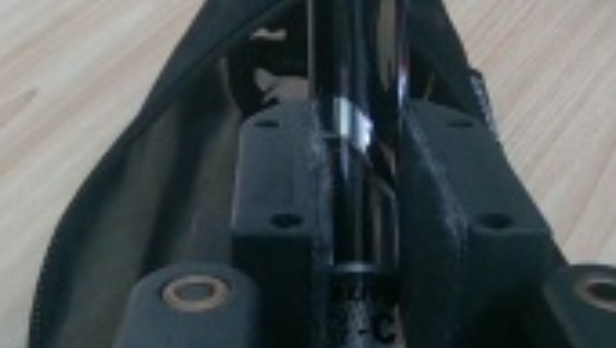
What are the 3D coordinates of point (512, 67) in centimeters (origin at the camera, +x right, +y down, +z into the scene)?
(7.1, -3.7, 27.3)

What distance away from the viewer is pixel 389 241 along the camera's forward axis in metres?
0.101

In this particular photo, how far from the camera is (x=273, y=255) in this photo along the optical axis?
8.0 centimetres

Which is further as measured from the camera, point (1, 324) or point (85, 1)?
point (85, 1)

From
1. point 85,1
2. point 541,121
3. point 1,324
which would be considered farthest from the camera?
point 85,1

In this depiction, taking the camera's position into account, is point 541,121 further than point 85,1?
No

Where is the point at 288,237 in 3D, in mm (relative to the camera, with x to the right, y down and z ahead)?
(-2, 6, 80)

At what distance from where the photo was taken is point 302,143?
0.331ft

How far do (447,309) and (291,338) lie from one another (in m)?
0.016

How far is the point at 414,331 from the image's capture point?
0.092 metres

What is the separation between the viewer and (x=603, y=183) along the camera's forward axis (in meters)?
0.248

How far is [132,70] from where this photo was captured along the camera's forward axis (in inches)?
10.57

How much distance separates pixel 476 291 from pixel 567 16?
23.4cm

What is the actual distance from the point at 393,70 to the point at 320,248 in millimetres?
41

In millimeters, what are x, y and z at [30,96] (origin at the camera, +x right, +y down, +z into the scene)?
(-93, -26, 261)

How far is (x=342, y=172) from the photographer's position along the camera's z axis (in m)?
0.104

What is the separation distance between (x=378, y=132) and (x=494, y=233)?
3.6 centimetres

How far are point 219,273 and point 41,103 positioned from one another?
0.201 meters

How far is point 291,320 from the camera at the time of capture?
0.268 ft

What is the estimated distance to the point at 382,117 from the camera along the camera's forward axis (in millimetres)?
112

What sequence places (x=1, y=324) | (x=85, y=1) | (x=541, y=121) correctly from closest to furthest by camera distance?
(x=1, y=324) < (x=541, y=121) < (x=85, y=1)
